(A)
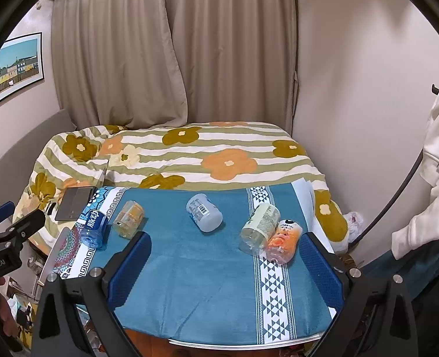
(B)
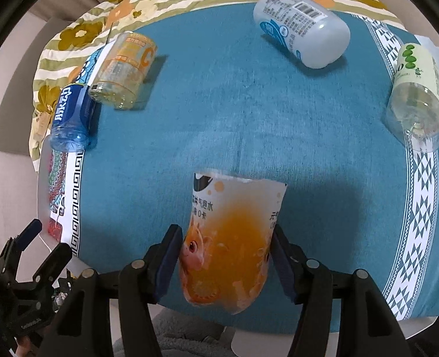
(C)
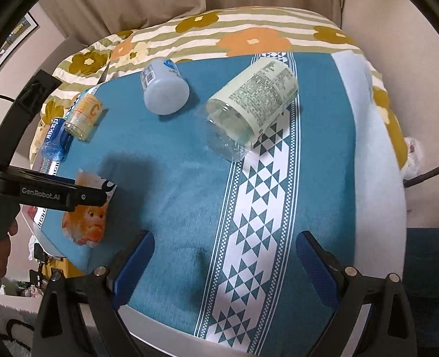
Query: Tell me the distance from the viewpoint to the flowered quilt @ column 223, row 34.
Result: About 61.4 centimetres.
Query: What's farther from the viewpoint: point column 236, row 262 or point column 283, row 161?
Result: Point column 283, row 161.
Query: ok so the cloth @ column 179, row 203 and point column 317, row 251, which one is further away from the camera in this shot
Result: The cloth @ column 179, row 203.
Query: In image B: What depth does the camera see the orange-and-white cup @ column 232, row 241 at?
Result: About 8.4 centimetres.
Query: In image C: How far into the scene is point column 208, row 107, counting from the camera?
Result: About 16.7 centimetres.
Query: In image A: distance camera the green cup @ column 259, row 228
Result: About 34.5 centimetres.
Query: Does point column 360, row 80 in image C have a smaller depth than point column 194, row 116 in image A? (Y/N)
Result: Y.
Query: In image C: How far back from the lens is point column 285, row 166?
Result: About 17.5 centimetres.
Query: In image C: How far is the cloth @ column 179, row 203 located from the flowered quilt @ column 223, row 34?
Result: About 80.2 centimetres.
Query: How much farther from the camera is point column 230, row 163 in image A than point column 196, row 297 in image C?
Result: 81.7 centimetres.
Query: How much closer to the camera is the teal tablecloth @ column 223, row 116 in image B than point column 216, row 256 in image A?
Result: 21.1 centimetres.
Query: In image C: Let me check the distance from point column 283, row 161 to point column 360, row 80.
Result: About 16.5 centimetres.
